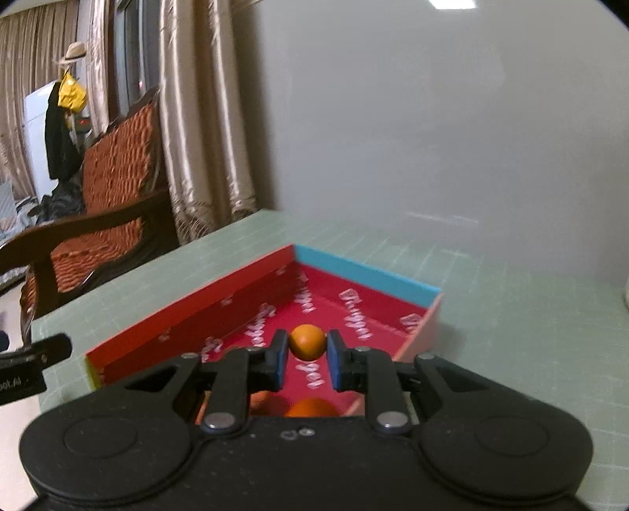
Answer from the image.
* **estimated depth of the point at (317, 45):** 44.3 cm.
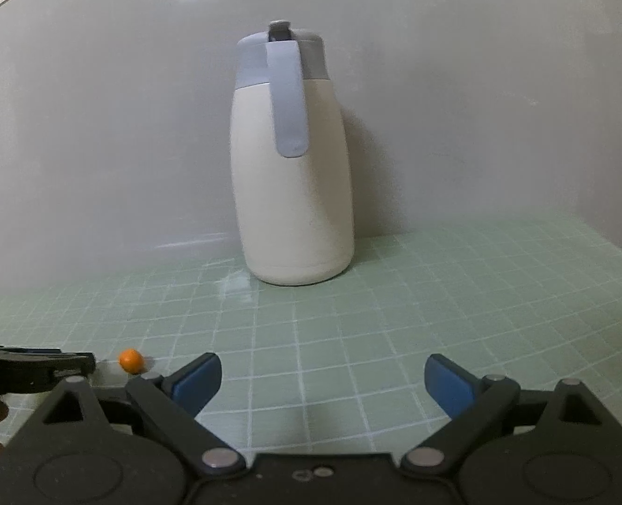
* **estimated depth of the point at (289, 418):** 20.3 cm.
